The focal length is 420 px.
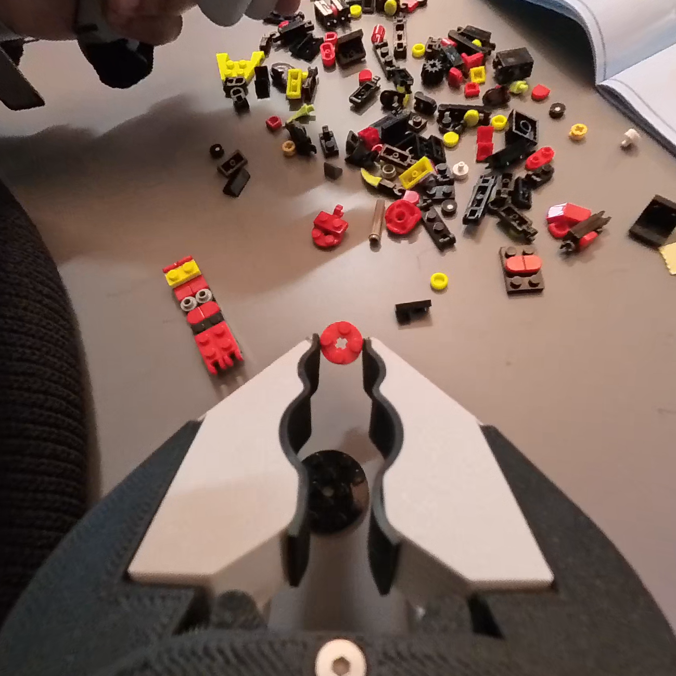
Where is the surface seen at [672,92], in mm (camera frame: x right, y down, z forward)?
(175, -125, 232)

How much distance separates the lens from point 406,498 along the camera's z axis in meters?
0.073

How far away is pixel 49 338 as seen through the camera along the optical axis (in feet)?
0.625

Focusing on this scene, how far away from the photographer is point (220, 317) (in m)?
0.199

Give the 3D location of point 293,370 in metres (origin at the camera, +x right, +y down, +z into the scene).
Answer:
(-0.012, 0.010, 0.112)

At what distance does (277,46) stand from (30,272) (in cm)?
21.0

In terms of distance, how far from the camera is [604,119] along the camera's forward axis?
0.772ft

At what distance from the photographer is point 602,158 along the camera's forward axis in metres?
0.224

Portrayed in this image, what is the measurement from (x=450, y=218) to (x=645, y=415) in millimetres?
125

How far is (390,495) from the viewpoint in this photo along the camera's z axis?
0.074 meters

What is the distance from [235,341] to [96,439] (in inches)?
3.02

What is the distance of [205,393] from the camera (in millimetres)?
192

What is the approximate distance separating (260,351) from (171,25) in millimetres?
178

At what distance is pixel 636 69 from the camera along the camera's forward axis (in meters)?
0.241

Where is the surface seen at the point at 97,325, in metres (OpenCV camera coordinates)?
(-0.122, -0.004, 0.215)

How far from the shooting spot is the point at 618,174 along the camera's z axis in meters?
0.219
